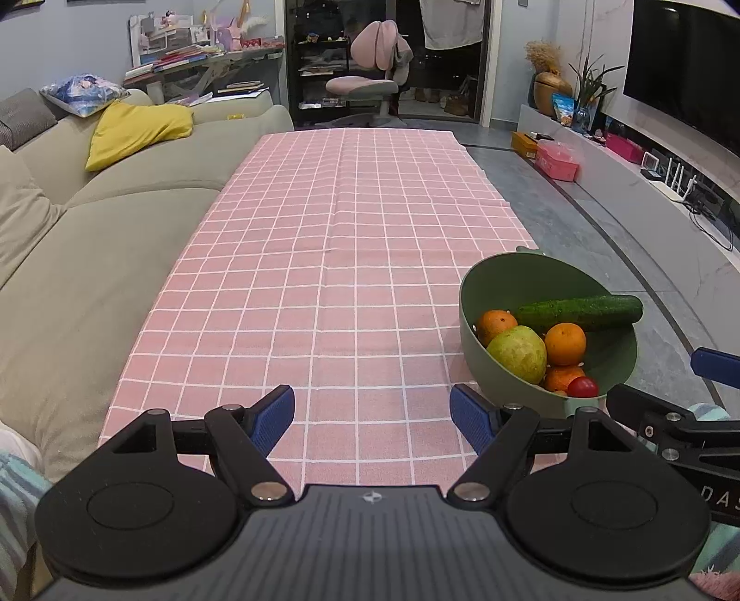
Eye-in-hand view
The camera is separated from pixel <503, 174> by 178 centimetres.
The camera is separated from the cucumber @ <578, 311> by 30 centimetres.
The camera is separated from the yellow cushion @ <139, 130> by 91 centimetres.
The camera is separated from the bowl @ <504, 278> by 37 centimetres.
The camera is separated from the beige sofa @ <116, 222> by 58 centimetres.
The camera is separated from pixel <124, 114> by 92 centimetres.
